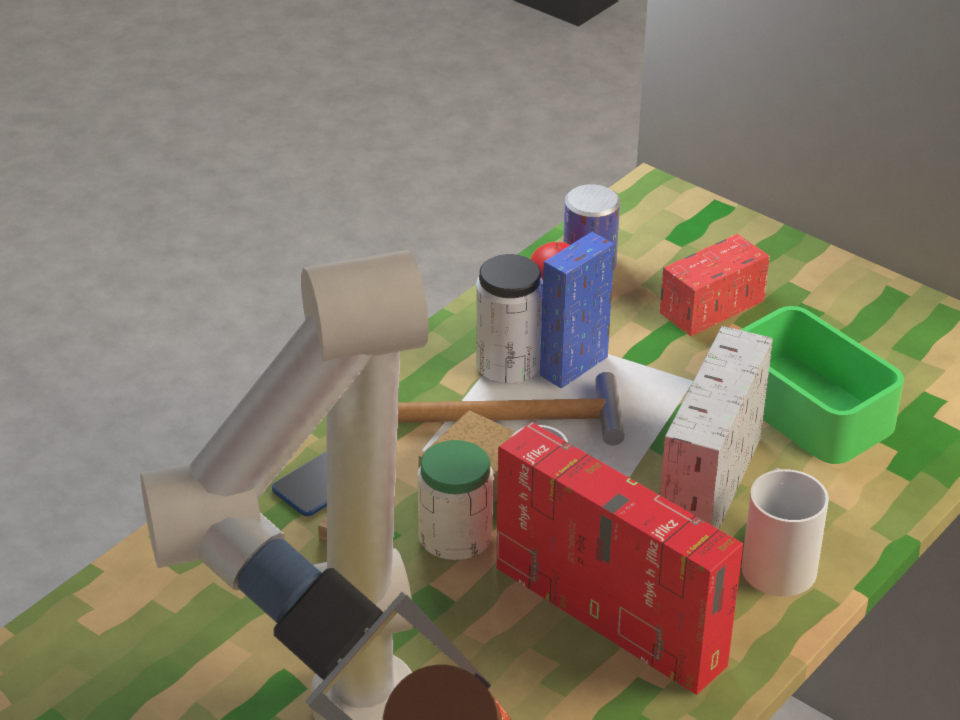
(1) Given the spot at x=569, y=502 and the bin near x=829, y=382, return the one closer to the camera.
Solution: the spot at x=569, y=502
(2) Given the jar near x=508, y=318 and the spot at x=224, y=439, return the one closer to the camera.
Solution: the spot at x=224, y=439
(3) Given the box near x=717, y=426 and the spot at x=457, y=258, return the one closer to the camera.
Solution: the box near x=717, y=426
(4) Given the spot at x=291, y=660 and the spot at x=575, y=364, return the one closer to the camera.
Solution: the spot at x=291, y=660
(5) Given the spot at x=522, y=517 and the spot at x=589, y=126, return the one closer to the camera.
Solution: the spot at x=522, y=517
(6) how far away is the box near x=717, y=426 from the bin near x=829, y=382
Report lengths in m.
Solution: 0.36m
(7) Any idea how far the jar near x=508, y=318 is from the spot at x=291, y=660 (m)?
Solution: 0.54m
